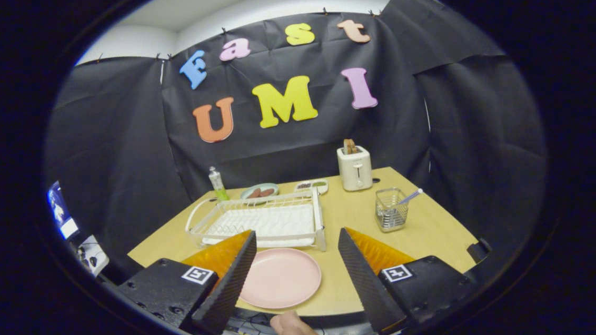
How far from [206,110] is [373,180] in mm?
1049

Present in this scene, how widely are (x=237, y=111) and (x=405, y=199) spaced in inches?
37.41

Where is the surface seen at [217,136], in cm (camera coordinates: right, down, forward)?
(-49.5, -21.8, 94.2)

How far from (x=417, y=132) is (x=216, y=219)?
3.878 feet

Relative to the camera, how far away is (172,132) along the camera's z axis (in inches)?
35.87

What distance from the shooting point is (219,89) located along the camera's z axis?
0.867 m

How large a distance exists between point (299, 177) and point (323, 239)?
63.4 cm

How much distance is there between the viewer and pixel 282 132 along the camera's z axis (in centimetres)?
91.4

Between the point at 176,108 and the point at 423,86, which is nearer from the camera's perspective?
the point at 423,86

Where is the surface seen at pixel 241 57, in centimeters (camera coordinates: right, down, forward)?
(-35.1, -79.1, 79.8)

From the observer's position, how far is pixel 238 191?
3.039 feet

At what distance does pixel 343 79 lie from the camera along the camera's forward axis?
81.0 centimetres

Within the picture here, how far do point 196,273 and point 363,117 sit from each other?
978mm

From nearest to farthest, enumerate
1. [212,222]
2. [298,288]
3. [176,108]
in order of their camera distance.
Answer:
[298,288], [212,222], [176,108]

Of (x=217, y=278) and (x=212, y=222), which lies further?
(x=212, y=222)

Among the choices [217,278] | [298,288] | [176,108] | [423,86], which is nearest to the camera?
[217,278]

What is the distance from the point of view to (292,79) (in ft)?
2.737

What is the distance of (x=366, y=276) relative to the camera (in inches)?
2.79

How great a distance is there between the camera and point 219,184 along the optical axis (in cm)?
74.9

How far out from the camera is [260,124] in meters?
0.913

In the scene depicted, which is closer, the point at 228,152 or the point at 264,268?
the point at 264,268

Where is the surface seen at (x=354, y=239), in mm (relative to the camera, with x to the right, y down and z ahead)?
(45, 65, 118)

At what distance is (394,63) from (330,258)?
3.905 ft
